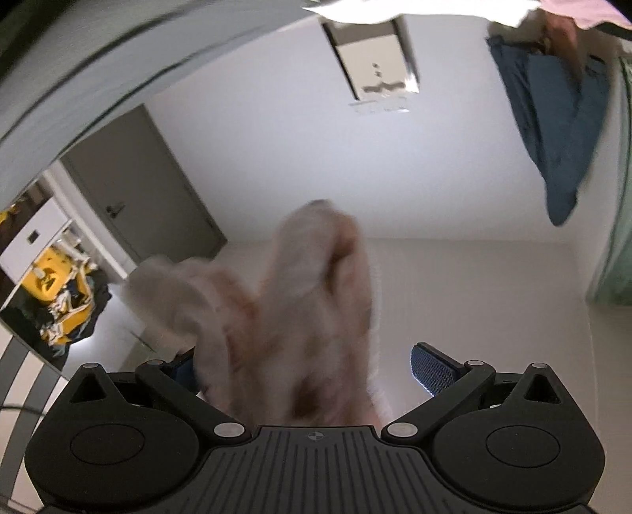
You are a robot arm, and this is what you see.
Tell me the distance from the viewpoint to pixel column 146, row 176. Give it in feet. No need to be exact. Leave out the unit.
7
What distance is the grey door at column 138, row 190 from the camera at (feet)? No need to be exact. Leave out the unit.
7
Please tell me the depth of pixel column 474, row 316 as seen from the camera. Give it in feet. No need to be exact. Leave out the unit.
5
